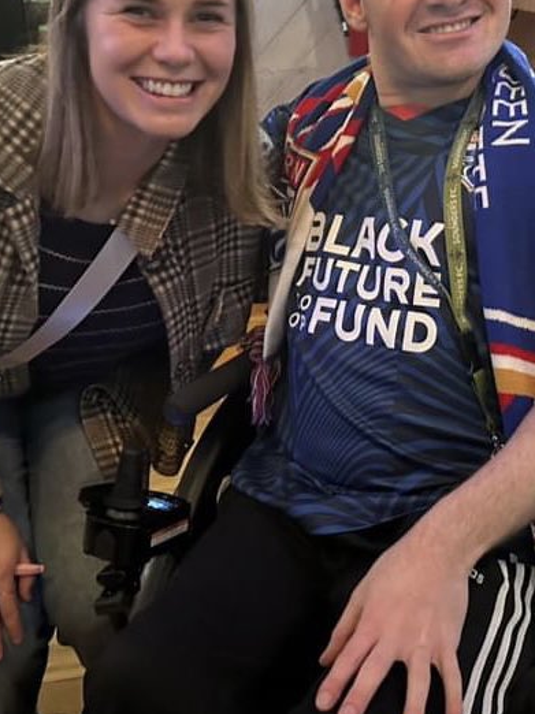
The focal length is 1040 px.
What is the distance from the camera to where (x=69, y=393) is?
4.32ft

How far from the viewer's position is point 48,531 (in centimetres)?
125

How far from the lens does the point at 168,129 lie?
1085 mm

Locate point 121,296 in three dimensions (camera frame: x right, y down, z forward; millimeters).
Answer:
(-170, -71, 1200)

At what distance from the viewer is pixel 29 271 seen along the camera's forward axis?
44.6 inches

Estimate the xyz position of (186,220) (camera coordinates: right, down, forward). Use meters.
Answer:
(-0.09, -0.16, 1.19)

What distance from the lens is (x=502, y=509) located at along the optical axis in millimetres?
929

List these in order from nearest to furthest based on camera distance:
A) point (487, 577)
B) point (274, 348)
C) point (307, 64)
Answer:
1. point (487, 577)
2. point (274, 348)
3. point (307, 64)

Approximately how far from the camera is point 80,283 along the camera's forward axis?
1162mm

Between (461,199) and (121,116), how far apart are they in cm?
37

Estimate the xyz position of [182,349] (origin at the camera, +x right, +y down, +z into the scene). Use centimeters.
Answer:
(-10, -1, 124)

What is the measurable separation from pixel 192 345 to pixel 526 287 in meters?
0.44

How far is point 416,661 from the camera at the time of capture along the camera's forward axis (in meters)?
0.89

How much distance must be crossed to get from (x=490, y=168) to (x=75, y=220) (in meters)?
0.46

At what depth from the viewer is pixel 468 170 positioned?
3.40 ft

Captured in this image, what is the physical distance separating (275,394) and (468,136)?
35cm

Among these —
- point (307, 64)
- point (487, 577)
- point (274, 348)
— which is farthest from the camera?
point (307, 64)

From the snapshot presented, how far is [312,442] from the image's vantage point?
3.64 feet

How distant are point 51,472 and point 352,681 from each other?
524 millimetres

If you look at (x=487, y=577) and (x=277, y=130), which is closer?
(x=487, y=577)

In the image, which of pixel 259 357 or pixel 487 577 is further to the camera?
pixel 259 357

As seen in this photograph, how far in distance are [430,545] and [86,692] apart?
1.16 feet

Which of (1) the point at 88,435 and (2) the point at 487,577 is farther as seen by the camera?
(1) the point at 88,435
